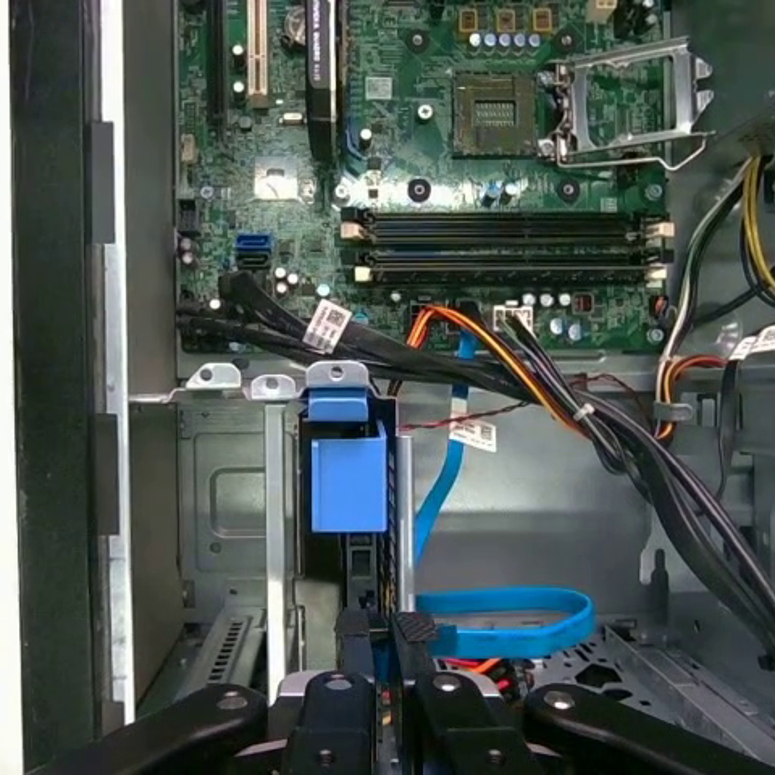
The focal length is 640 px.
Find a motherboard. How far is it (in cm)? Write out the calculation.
Position in the image: (367, 165)
Edge pixels: (178, 175), (664, 175)
Apparent size = 664 - 178 = 486 px
Actual size: about 24.6 cm
Distance = focal length * actual size / apparent size = 640 * 24.6 / 486 = 32.4 cm
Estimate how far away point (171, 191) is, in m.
0.312
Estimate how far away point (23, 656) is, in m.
0.163
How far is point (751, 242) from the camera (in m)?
0.300
